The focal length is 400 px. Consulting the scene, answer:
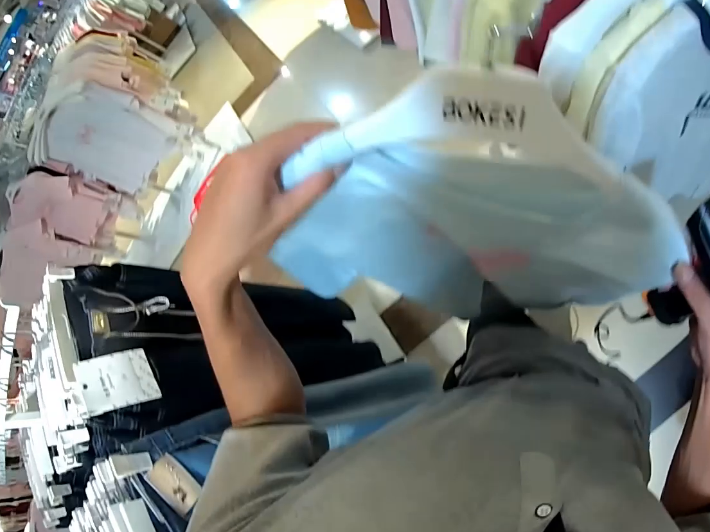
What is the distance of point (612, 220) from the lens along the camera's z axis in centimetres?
24.6

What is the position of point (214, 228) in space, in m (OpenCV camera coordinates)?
(-0.097, -0.028, 0.259)

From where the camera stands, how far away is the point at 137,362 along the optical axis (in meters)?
0.534

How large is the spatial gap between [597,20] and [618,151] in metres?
0.122

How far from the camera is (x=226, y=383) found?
1.129ft

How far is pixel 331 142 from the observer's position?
0.254 metres

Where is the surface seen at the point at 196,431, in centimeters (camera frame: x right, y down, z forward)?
(-22.5, 21.3, 47.4)

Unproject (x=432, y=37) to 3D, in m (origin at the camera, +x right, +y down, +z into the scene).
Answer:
(0.085, -0.304, 0.449)

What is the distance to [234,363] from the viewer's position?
32.3 centimetres

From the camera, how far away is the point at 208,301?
279 mm

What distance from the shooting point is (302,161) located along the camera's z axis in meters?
0.270

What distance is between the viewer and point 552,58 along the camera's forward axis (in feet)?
0.857

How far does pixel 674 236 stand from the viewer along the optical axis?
218mm
